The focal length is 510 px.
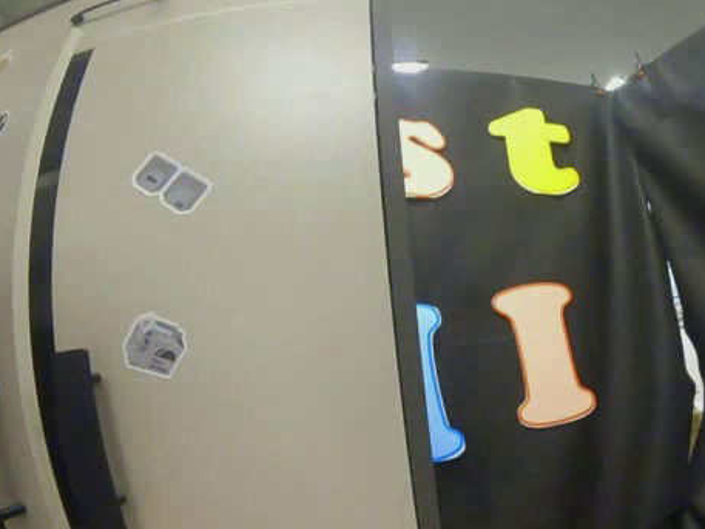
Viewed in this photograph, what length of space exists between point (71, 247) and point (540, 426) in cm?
86.6

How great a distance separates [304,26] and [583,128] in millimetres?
1061

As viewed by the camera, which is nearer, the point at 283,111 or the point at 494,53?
the point at 283,111

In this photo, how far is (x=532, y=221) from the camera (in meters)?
1.045

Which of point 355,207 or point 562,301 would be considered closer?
point 355,207

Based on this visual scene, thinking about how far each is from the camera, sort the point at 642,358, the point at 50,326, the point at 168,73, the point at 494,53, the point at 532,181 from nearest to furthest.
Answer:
the point at 50,326
the point at 168,73
the point at 642,358
the point at 532,181
the point at 494,53

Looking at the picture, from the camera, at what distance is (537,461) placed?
2.692 ft

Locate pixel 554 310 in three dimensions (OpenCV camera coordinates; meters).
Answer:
(0.418, 0.098, 0.953)

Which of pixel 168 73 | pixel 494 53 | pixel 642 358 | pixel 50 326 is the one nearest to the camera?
pixel 50 326

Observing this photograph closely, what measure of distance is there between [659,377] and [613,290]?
0.805 ft

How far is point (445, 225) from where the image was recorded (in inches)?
39.98

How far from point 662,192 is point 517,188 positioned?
0.348 m

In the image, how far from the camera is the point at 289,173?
33.5 cm

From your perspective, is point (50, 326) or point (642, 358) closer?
point (50, 326)

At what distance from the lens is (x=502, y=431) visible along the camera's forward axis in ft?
2.753

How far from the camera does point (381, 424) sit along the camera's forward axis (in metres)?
0.306

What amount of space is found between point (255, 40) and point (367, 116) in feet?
0.407

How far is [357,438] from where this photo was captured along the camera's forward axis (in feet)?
0.991

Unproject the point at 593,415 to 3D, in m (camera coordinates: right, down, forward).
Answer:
(0.492, 0.338, 0.866)

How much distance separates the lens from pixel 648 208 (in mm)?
1034

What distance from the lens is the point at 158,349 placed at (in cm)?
29.7

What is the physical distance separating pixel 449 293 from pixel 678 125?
69.8cm

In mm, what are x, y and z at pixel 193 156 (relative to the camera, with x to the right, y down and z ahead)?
(-112, -90, 329)
